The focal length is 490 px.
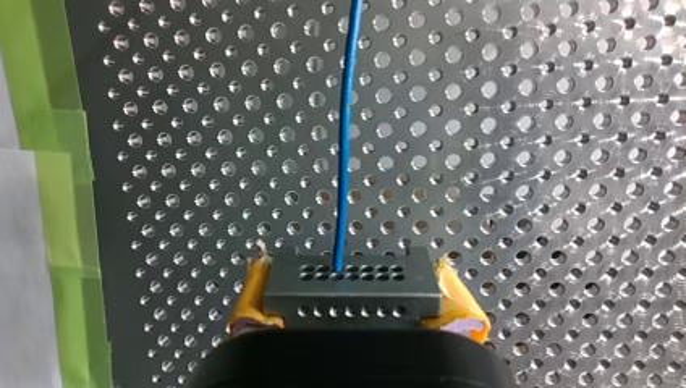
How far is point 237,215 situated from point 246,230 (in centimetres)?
1.1

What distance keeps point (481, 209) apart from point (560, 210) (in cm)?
4.5

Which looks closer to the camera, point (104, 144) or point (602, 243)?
point (602, 243)

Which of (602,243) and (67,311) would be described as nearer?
(602,243)

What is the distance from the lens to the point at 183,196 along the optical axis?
31.8 centimetres

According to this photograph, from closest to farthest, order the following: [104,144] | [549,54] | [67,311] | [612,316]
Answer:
[549,54]
[612,316]
[104,144]
[67,311]

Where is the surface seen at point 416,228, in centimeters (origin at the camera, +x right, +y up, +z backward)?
(4.5, -1.3, -30.4)

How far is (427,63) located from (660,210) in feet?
0.52

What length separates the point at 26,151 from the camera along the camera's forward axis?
32.7cm

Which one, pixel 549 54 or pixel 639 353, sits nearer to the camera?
pixel 549 54

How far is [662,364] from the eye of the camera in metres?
0.30

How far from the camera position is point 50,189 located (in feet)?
1.09

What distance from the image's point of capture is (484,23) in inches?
10.62

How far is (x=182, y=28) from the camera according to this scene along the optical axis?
29.4 centimetres

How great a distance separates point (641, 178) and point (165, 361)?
0.33 m

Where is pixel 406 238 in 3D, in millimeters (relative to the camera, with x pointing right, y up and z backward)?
(39, -19, -305)

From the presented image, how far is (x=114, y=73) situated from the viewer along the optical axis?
0.31 m

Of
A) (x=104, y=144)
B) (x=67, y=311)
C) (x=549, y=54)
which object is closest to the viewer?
(x=549, y=54)

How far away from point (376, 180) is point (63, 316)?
0.25 metres

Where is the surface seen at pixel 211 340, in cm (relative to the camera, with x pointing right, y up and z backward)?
(-9.3, -9.2, -34.0)

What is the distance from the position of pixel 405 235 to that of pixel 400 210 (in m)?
0.01

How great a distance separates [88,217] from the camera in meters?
0.33

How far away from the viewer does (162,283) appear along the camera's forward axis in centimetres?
33.5
